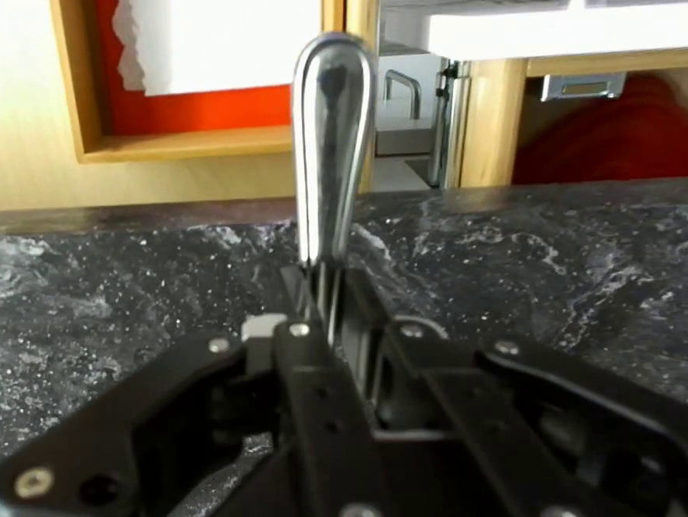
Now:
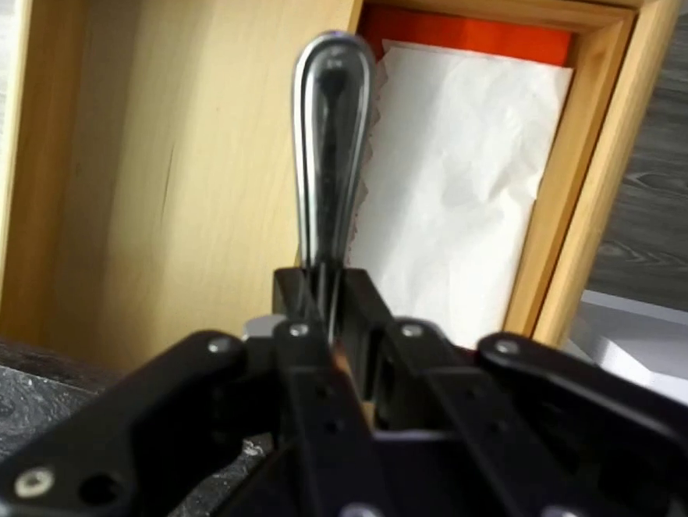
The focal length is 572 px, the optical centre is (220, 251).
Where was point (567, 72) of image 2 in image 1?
out of view
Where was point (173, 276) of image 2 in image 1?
out of view
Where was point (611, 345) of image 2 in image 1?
[433, 19]
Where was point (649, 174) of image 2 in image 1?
out of view
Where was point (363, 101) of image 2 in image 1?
moved
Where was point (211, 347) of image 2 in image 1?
on the gripper
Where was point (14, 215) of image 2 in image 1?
out of view
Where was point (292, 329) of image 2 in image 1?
on the gripper
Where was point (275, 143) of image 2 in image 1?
out of view
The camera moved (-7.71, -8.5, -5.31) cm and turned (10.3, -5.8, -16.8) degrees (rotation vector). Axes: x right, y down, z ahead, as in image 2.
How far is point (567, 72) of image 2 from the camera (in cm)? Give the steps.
In image 1: out of view, so can't triangulate
Depth ≈ 36.6 cm
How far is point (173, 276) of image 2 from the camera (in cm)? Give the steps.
In image 1: out of view, so can't triangulate
Depth ≈ 47.3 cm
